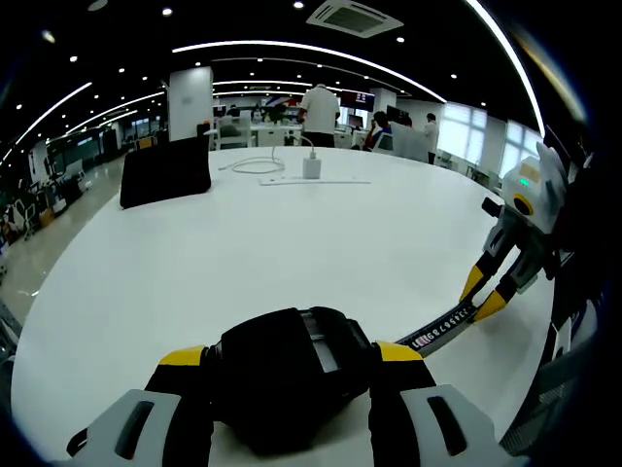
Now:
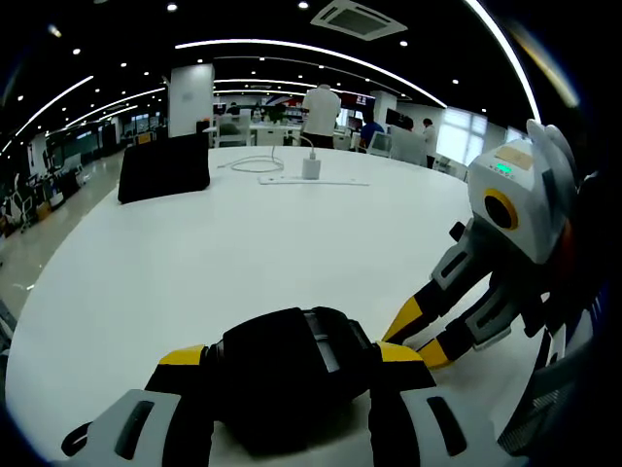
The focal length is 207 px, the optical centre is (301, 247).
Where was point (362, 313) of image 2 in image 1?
[364, 311]
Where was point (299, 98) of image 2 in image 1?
[299, 98]
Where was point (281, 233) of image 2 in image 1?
[282, 232]
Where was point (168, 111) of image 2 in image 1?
[168, 115]
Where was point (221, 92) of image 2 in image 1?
[220, 95]
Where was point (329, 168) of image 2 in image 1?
[330, 167]
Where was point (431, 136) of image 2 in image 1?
[432, 132]
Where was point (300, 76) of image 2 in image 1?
[299, 76]
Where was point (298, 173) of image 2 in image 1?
[299, 173]
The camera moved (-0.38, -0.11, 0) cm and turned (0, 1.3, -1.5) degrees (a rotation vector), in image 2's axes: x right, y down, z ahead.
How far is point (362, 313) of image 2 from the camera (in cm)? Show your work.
Match in image 1: (364, 311)
Lens distortion: small
Corrected for the turn = (364, 311) rotated by (0, -1.3, 1.5) degrees = (357, 312)
Parallax in x = 357 − 362 = -5 px, too small to triangulate
Depth ≈ 18.6 cm
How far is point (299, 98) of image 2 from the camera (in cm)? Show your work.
Match in image 1: (299, 98)
Lens distortion: too large to triangulate
Depth ≈ 525.5 cm
